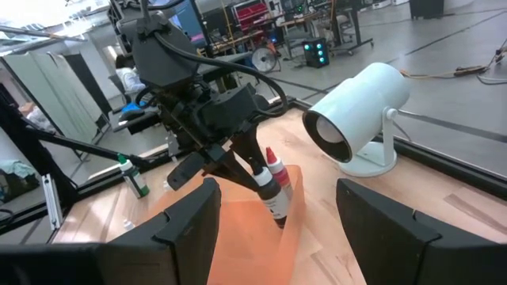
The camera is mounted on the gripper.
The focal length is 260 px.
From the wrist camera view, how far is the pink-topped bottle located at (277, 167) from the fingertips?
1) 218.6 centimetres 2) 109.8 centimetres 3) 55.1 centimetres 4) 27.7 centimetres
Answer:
4
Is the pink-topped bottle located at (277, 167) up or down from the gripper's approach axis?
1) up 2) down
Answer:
2
